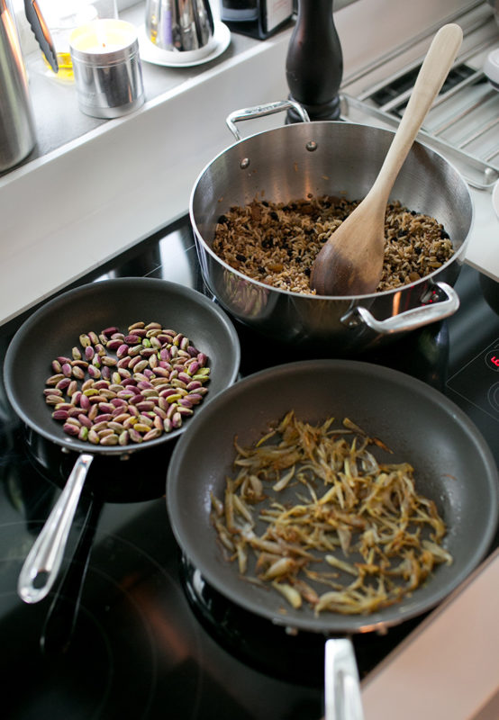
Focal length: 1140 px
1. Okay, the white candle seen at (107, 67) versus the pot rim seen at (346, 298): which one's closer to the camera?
The pot rim
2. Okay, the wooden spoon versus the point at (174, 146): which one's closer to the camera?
The wooden spoon
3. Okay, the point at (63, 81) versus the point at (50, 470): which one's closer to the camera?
The point at (50, 470)
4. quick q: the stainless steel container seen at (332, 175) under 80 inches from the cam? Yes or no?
Yes
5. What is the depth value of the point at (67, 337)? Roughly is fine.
~40 inches
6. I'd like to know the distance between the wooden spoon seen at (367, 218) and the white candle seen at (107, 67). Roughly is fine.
~12 inches
